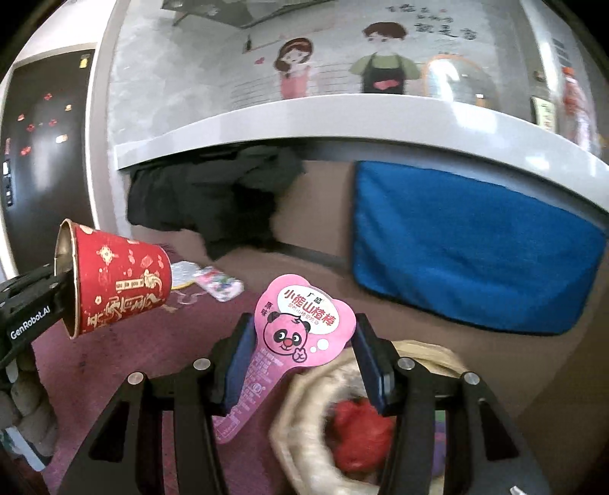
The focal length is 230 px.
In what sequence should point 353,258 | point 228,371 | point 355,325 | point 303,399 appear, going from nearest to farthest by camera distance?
point 228,371 → point 355,325 → point 303,399 → point 353,258

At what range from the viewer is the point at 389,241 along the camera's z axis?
255 millimetres

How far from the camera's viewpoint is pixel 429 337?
0.28 metres

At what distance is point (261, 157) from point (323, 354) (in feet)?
0.85

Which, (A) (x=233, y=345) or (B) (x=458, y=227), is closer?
(A) (x=233, y=345)

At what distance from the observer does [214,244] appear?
0.37 meters

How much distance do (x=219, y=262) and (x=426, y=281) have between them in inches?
15.69

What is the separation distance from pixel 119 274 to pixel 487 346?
393mm

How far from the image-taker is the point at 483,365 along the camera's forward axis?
0.792 ft

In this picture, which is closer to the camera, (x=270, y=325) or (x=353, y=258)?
(x=270, y=325)

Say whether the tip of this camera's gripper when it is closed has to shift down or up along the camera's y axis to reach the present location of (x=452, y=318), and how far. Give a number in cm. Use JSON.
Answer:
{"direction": "down", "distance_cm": 3.9}

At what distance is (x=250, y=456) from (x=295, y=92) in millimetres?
1101

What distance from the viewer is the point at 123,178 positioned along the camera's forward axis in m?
0.70

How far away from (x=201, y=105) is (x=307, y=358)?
4.076ft

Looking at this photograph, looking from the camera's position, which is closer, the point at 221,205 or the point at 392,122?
the point at 392,122

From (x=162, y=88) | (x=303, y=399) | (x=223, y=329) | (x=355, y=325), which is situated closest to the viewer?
(x=355, y=325)

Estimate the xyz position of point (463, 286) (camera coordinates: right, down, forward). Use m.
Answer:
(0.184, 0.032, 0.221)

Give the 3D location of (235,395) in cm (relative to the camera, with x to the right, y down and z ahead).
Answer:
(-2.5, 5.0, 7.2)

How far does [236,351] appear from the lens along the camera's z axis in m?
0.08

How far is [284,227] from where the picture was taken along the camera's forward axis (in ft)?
1.15

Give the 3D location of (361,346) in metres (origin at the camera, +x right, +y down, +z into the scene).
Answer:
(0.025, 0.038, 0.095)

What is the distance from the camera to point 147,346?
299 mm

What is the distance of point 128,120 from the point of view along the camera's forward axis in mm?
627

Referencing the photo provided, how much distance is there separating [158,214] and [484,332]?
2.364 ft

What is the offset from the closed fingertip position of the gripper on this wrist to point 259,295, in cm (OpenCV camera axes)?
(-8.6, 3.6, 31.2)

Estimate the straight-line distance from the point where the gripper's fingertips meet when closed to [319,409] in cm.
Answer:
16.9

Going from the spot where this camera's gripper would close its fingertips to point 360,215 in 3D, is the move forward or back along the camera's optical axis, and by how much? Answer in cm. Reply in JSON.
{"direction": "forward", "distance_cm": 13.5}
